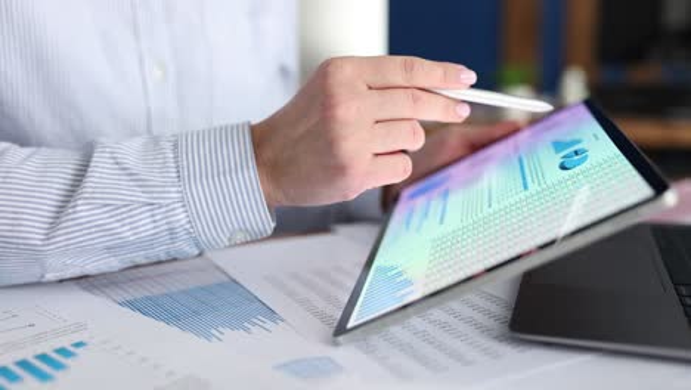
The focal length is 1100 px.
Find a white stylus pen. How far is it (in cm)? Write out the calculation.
Pixel: (496, 99)
Edge pixels: (430, 89), (552, 108)
Span in pixels = sqrt((552 - 430)^2 + (108 - 89)^2) = 123 px
Actual span: about 8.6 cm
Depth = focal length * actual span / span in pixels = 1100 * 8.6 / 123 = 76.9 cm
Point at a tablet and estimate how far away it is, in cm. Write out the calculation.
Pixel: (502, 216)
Edge pixels: (334, 334), (635, 148)
Span in pixels = sqrt((635 - 334)^2 + (334 - 148)^2) = 354 px
Actual span: about 23.3 cm
Depth = focal length * actual span / span in pixels = 1100 * 23.3 / 354 = 72.4 cm
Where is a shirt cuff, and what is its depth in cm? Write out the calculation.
Pixel: (223, 186)
Edge pixels: (208, 129), (236, 243)
Span in pixels = sqrt((236 - 208)^2 + (243 - 129)^2) = 117 px
Actual span: about 8.6 cm
Depth = focal length * actual span / span in pixels = 1100 * 8.6 / 117 = 80.9 cm
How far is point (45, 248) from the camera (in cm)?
79.9
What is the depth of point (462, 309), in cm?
77.3
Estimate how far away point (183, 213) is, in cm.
80.4
